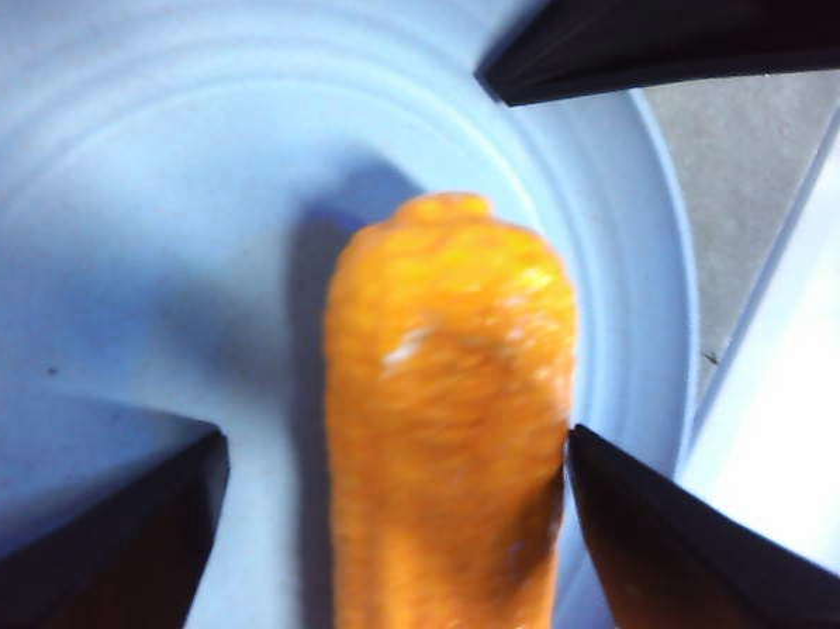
- Work out how far the cob is from the camera's viewpoint. Use centimetres. A rough figure will do. Use a full sentence.
- The scene depth at the cob is 11 cm.
- Determine, in the wrist camera frame, whether the TCP must shift up or down to point straight at the cob. Use a full sentence.
- To line up on the cob, the camera view shows the gripper should go up.
